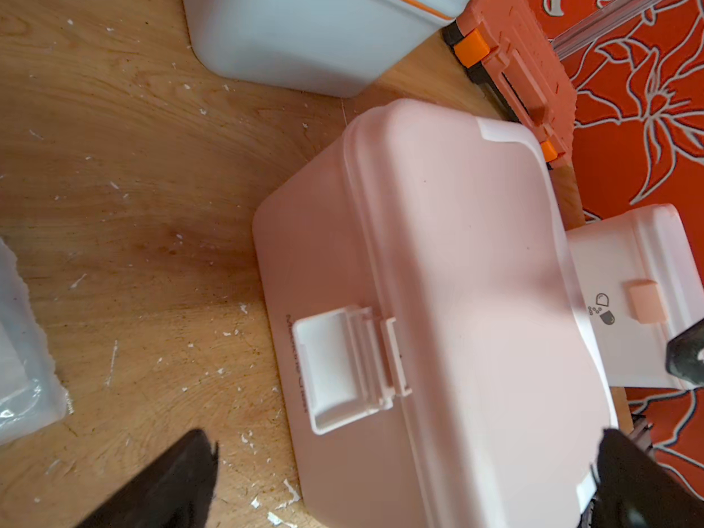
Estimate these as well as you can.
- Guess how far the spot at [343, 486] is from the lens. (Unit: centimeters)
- 21.7 cm.
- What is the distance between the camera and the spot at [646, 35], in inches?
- 24.5 in.
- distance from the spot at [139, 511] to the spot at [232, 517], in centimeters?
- 18.6 cm.
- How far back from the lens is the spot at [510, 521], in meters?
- 0.152 m.
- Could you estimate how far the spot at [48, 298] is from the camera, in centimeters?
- 21.2 cm.
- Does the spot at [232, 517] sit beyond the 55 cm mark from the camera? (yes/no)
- No.
